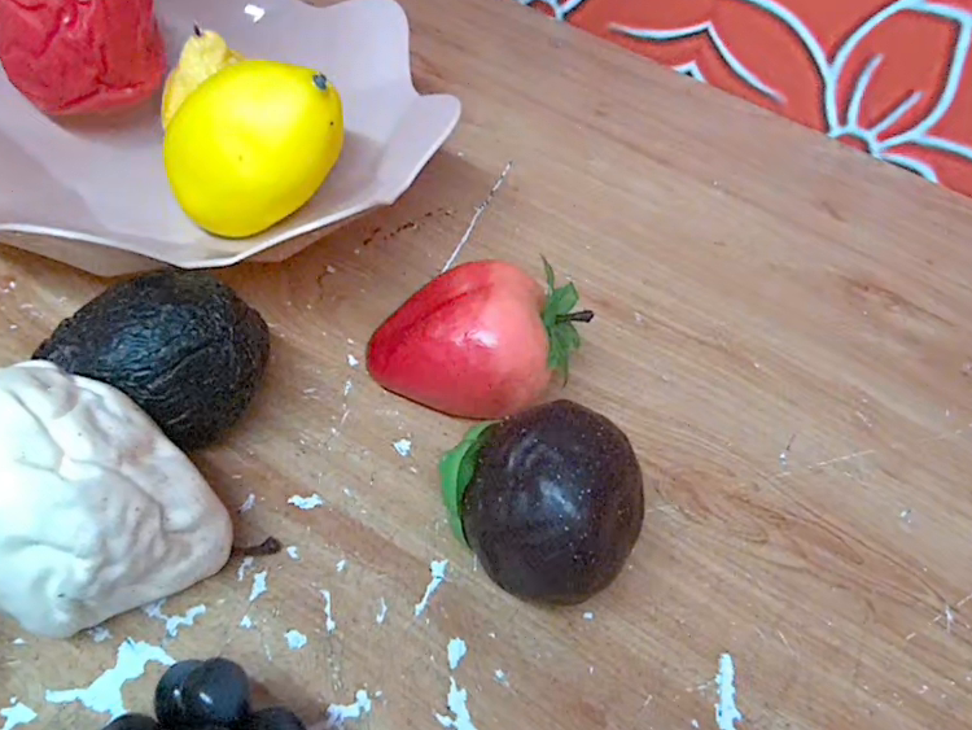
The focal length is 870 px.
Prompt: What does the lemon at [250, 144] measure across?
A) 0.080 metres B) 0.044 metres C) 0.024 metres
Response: A)

